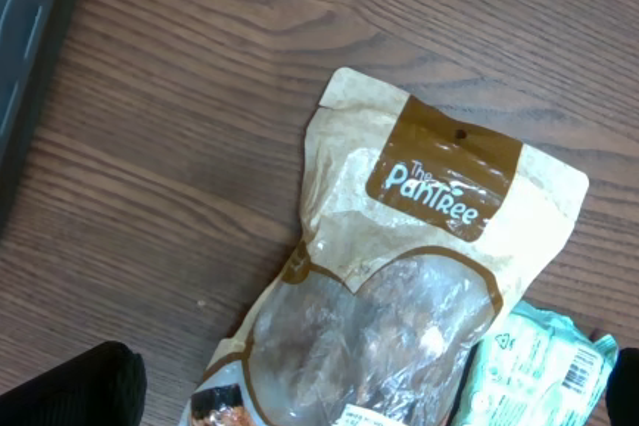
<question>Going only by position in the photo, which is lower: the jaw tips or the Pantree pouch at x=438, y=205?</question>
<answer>In the photo, the jaw tips appear lower than the Pantree pouch at x=438, y=205.</answer>
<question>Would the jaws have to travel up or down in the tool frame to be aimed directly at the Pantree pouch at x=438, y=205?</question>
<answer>In the end effector's frame, the vertical direction toward the Pantree pouch at x=438, y=205 is down.</answer>
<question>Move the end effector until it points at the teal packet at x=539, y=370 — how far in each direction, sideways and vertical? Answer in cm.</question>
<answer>For the TCP to aim directly at the teal packet at x=539, y=370, the required in-plane correction is 9.7 cm right and 13.3 cm down.</answer>
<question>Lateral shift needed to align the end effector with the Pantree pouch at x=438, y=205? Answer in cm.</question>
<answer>Measured sideways from the fingers, the position of the Pantree pouch at x=438, y=205 is 3.6 cm right.</answer>
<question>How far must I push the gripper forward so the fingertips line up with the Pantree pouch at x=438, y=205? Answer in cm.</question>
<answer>The along-axis distance from the fingertips to the Pantree pouch at x=438, y=205 works out to 15.4 cm.</answer>
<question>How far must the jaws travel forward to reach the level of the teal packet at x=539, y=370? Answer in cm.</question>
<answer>Only counting the approach direction, the teal packet at x=539, y=370 is forward of the fingertip plane by 13.0 cm.</answer>
